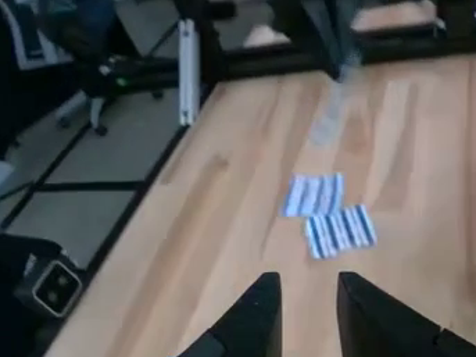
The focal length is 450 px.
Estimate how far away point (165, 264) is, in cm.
47.3
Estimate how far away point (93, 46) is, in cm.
76.9
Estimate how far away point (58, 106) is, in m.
2.889
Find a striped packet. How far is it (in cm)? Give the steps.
Pixel: (340, 231)
Opposite edges: (308, 241), (373, 223)
Apparent size = √((373 − 308)² + (241 − 223)²) = 67 px
Actual size ≈ 6.3 cm
Depth = focal length × actual size / apparent size = 450 × 6.3 / 67 = 42.3 cm
